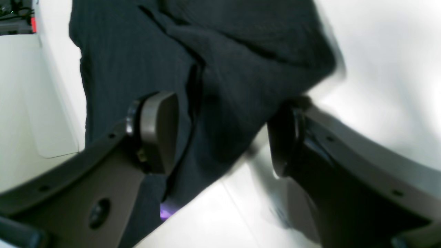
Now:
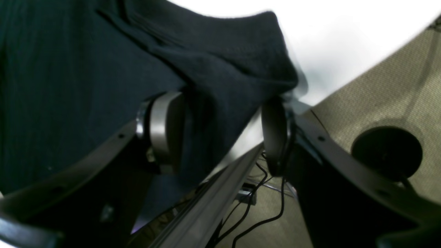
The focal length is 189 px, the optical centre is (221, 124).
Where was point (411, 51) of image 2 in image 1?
out of view
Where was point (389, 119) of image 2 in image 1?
out of view
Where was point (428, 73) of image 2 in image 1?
out of view
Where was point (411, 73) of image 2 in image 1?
out of view
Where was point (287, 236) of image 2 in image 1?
out of view
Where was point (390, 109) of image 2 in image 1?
out of view
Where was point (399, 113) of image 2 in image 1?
out of view
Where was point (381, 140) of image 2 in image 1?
out of view
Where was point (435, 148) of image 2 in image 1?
out of view
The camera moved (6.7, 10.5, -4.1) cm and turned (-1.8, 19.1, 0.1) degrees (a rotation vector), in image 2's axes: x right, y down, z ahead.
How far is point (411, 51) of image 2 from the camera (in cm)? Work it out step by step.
Match in image 1: out of view, so can't triangulate
Depth by eye ≈ 60.8 cm
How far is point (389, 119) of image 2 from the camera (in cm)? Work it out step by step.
Match in image 1: out of view, so can't triangulate
Depth by eye ≈ 67.4 cm
